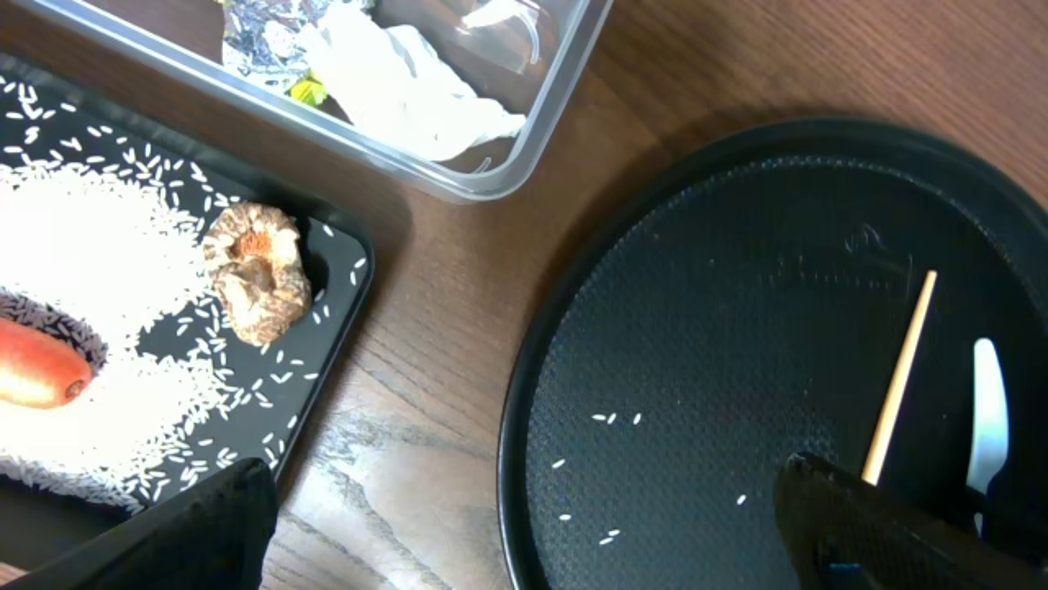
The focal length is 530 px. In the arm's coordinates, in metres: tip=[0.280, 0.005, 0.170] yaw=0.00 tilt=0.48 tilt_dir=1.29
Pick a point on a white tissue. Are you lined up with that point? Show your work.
White tissue: pixel (413, 107)
Where the gripper would land: (475, 363)
Error right in the picture ≈ -0.032 m
Error up in the picture ≈ 0.121 m
Picture right, in the arm's axes = (cos(yaw), sin(yaw)) = (cos(0.00), sin(0.00)) = (1.000, 0.000)
Picture up, in the arm's axes = (-sin(yaw), cos(yaw)) = (0.000, 1.000)
Move = error right × picture right + error up × picture up = -0.032 × (1.000, 0.000) + 0.121 × (0.000, 1.000) = (-0.032, 0.121) m
Target = tip + move = (0.280, 0.005) + (-0.032, 0.121) = (0.248, 0.126) m
Distance to move = √((-0.032)² + 0.121²) = 0.125 m
Lined up (within 0.02 m)? 0.125 ≥ 0.02, so no
